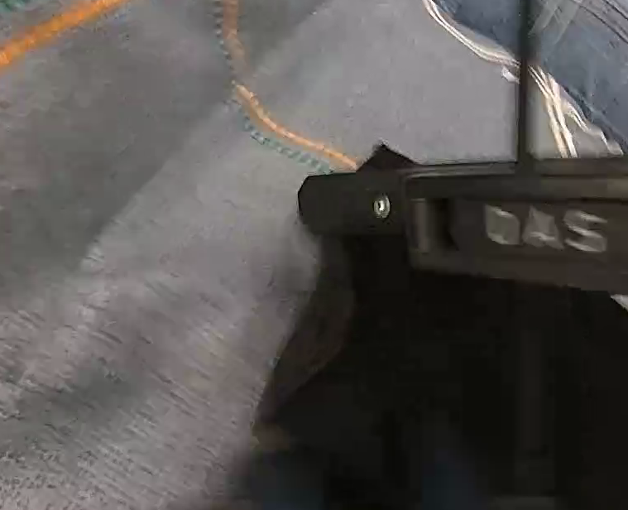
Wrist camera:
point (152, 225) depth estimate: 13.5 cm
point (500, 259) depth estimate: 7.8 cm
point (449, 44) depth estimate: 29.8 cm
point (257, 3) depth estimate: 17.4 cm
